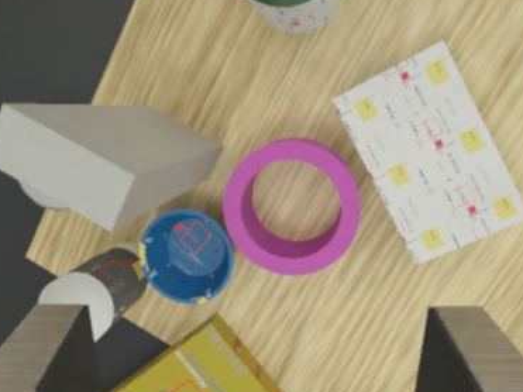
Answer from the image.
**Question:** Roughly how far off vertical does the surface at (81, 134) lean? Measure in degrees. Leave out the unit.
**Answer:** 0

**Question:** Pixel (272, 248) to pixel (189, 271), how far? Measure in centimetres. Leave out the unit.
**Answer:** 9.1

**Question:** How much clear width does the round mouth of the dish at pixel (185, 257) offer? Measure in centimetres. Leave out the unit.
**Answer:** 7.5

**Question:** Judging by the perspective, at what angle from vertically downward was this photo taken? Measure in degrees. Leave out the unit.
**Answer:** 14

